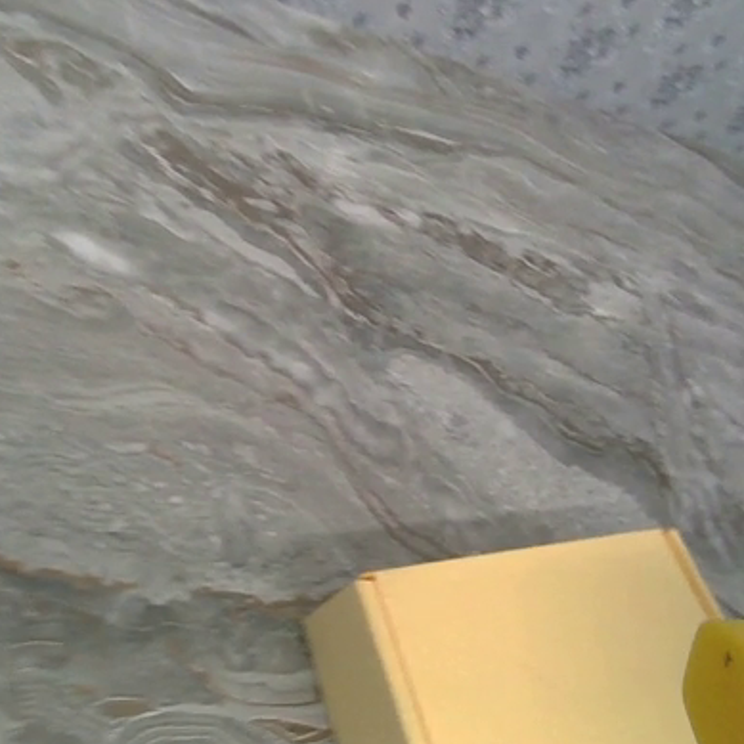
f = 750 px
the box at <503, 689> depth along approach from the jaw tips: 9.0 cm
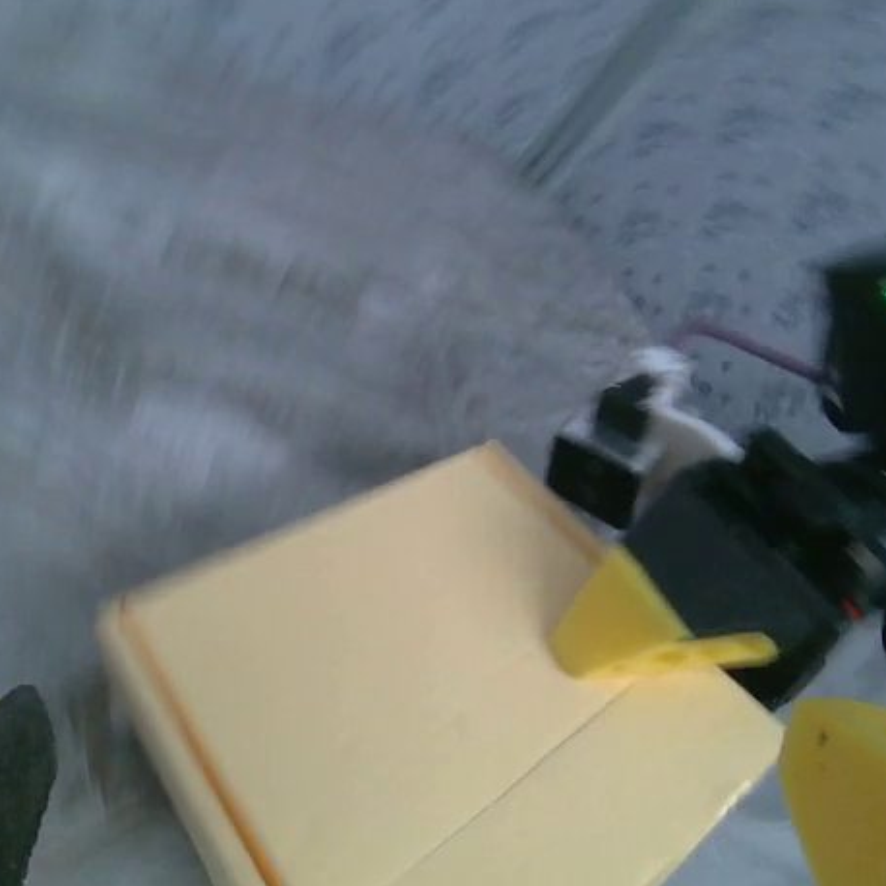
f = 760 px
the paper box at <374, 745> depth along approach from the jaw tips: 7.8 cm
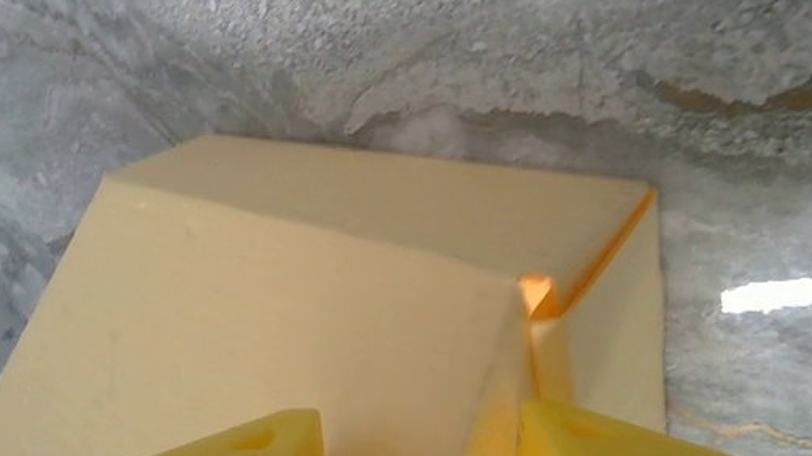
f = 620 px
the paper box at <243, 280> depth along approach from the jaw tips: 3.9 cm
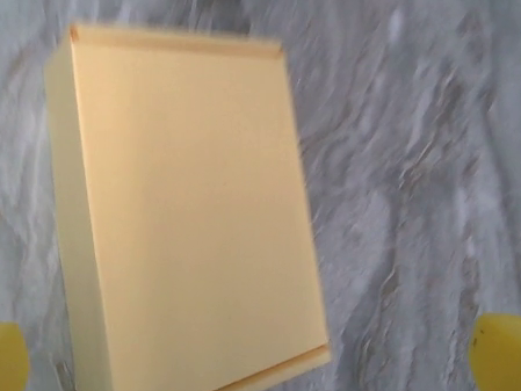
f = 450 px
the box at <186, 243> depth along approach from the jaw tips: 7.6 cm
